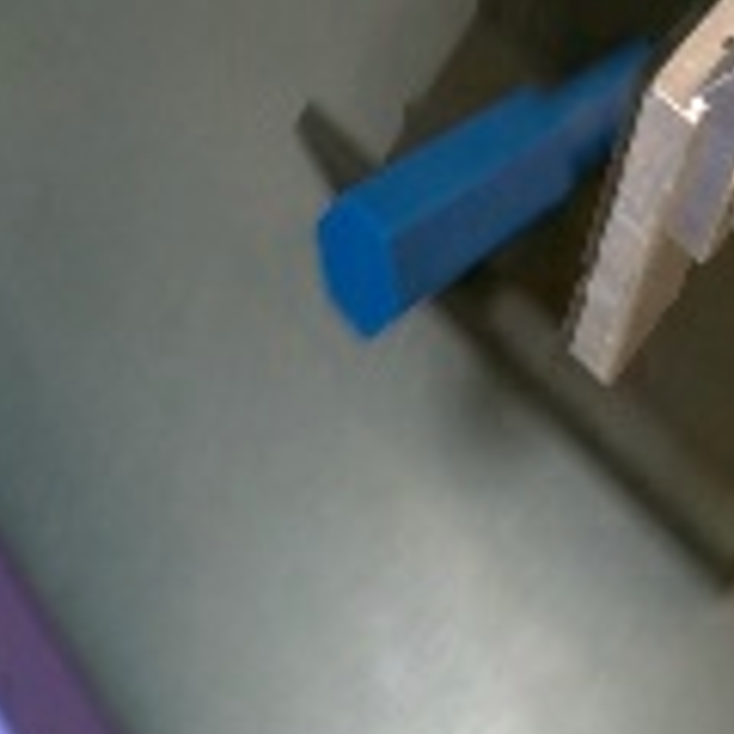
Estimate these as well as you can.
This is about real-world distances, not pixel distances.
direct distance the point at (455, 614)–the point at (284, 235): 9.5 cm
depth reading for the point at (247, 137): 28.9 cm
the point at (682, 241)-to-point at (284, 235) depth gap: 16.3 cm
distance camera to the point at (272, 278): 27.6 cm
